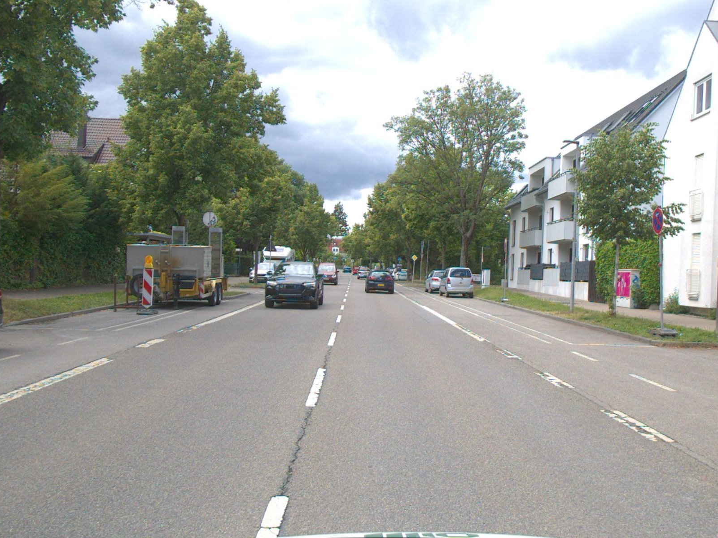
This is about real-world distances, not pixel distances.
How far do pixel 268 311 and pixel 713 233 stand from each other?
15419 mm

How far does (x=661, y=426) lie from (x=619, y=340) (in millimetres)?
10045

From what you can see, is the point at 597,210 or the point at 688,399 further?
the point at 597,210

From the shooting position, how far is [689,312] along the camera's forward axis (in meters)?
26.4

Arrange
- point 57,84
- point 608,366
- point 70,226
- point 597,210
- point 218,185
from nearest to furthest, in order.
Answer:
1. point 608,366
2. point 57,84
3. point 597,210
4. point 70,226
5. point 218,185

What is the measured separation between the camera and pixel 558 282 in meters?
45.8

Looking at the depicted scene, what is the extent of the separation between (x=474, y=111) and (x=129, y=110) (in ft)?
83.2

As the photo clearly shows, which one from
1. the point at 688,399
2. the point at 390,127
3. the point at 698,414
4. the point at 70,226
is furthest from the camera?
the point at 390,127

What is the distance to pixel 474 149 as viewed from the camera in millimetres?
49992

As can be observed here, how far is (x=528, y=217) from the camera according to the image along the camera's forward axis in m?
58.5

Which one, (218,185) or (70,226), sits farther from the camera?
(218,185)

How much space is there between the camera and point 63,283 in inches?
1189

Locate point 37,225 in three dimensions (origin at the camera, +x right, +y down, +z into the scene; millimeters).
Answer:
(-11506, -1478, 26368)

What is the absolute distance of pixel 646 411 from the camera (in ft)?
26.9

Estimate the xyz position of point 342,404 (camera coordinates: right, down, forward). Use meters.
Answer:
(-0.19, 1.48, 8.30)

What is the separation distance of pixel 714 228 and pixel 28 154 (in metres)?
21.2

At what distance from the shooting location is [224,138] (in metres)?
32.8

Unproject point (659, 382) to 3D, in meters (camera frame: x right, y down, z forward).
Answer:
(4.40, 1.58, 10.46)

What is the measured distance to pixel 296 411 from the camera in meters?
7.77

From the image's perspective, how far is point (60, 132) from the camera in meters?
20.4

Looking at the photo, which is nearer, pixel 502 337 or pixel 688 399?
pixel 688 399

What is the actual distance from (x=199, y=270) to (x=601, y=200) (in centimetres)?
1310

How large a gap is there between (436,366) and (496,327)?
8553mm
